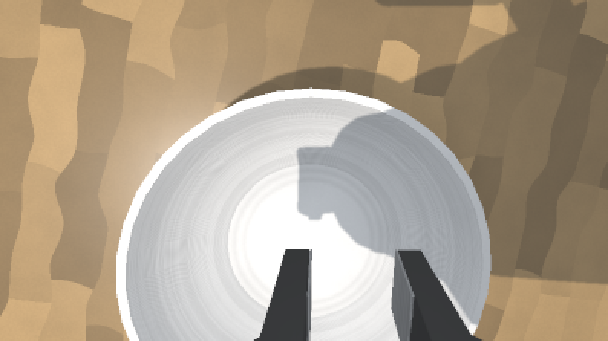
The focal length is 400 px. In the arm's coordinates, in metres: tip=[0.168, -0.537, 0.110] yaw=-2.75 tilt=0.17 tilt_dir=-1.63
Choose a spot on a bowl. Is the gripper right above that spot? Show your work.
Bowl: at (300, 196)
Going straight down, the gripper lands at: (329, 216)
Offset right in the picture: about -0.013 m
Offset up in the picture: about 0.008 m
Picture right, in the arm's axes = (cos(yaw), sin(yaw)) = (cos(-2.75), sin(-2.75)) = (-0.924, -0.382)
Picture up, in the arm's axes = (-sin(yaw), cos(yaw)) = (0.382, -0.924)
Move = offset right * picture right + offset up * picture up = -0.013 * (-0.924, -0.382) + 0.008 * (0.382, -0.924) = (0.015, -0.002) m
Goal = tip + move = (0.168, -0.537) + (0.015, -0.002) = (0.183, -0.539) m
Distance to move = sqrt(0.015^2 + (-0.002)^2) = 0.015 m
Lined up (within 0.02 m)? 0.015 < 0.02, so yes
